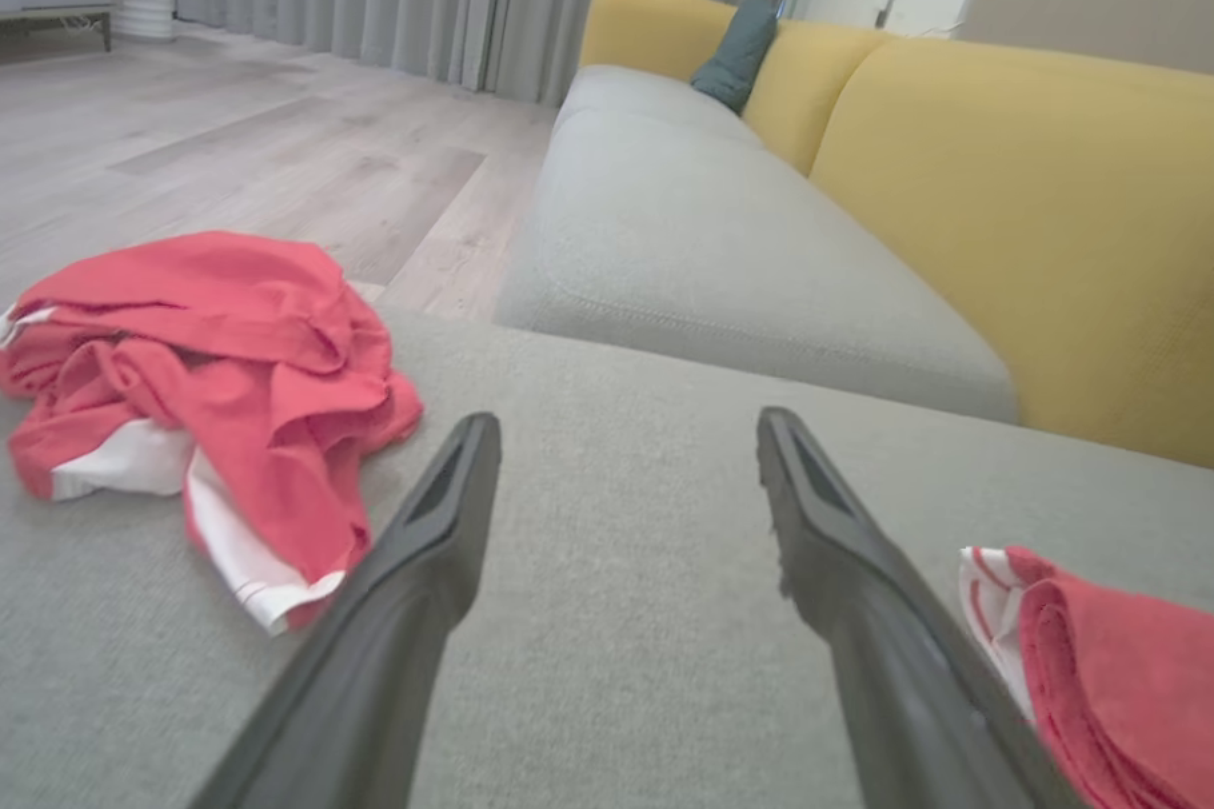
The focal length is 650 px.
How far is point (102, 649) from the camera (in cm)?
19.6
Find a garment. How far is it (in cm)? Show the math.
Position in the image: (194, 354)
Edge pixels: (32, 287), (356, 474)
Size in pixels = √((356 - 32)² + (474 - 287)²) = 374 px
Actual size ≈ 15.9 cm
Distance = focal length · actual size / size in pixels = 650 · 15.9 / 374 = 27.6 cm
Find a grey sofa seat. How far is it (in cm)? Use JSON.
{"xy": [693, 256], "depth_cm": 69.9}
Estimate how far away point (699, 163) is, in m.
1.132
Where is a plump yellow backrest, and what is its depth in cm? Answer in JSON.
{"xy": [1190, 234], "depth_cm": 59.0}
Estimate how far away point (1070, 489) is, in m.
0.413
